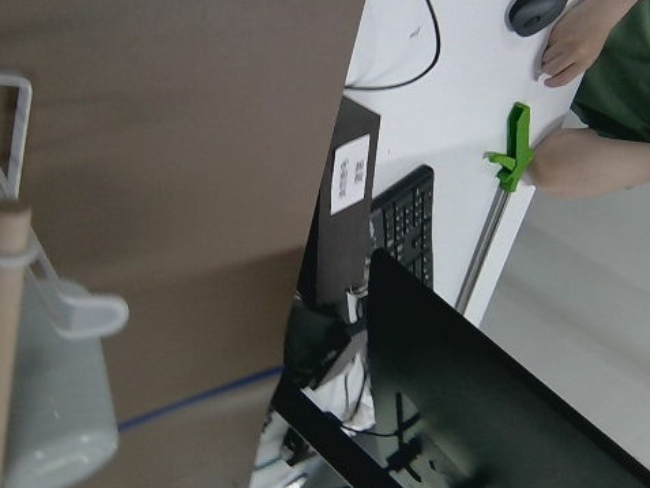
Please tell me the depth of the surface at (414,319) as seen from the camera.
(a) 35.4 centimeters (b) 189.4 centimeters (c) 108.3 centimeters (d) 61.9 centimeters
d
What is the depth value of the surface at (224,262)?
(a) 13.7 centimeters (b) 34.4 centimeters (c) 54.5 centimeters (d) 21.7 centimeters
c
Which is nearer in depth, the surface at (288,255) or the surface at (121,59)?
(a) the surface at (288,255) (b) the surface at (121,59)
b
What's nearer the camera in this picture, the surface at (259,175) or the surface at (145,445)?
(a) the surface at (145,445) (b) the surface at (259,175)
b
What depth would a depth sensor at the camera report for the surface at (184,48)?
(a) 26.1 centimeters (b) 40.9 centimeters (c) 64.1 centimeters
b
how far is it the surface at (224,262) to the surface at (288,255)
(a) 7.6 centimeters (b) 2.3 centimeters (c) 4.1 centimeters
a
